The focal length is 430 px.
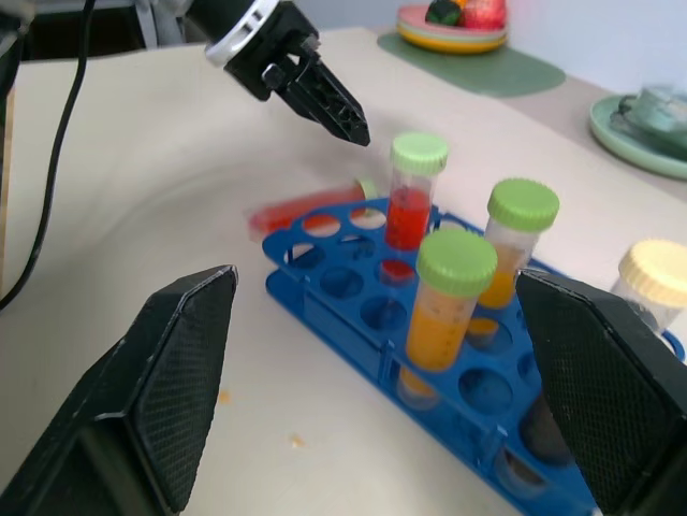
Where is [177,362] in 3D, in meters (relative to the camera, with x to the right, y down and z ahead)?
(-0.026, 0.017, 0.068)

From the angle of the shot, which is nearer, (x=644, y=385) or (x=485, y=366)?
(x=644, y=385)

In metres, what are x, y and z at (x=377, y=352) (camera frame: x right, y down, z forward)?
(0.022, 0.057, 0.260)

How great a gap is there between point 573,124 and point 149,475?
2.056 feet

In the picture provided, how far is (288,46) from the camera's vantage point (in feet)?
0.98

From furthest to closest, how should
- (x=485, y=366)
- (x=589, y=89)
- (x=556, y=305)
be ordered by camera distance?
(x=589, y=89) > (x=485, y=366) > (x=556, y=305)

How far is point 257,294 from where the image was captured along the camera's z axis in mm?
324

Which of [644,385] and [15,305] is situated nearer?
[644,385]

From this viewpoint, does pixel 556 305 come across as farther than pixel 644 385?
Yes

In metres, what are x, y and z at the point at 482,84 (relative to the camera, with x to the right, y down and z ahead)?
(0.212, -0.260, 0.635)

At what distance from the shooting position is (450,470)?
23.8 cm

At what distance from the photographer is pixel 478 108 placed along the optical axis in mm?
574

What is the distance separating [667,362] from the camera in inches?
2.42

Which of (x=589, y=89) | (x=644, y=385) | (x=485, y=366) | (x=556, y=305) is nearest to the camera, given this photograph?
(x=644, y=385)

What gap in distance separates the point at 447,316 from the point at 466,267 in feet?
0.10

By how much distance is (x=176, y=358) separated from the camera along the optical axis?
6.7cm

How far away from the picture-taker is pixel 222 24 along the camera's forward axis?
0.28 metres

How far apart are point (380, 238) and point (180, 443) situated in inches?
9.86

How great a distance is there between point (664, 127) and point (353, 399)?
0.44 metres

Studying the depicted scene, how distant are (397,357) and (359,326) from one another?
0.096 ft

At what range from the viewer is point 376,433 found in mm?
252

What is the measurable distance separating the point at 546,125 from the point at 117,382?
1.980 feet

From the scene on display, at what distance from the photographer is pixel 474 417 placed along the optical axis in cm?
21.1
